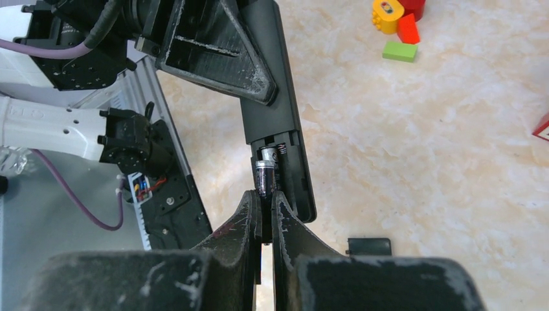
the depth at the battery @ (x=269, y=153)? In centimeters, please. 17 cm
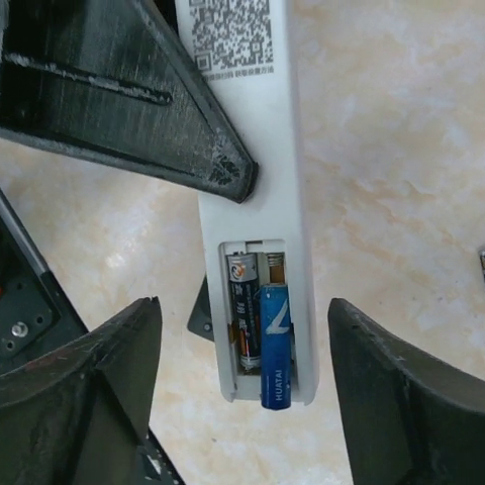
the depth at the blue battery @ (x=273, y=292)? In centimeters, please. 15 cm
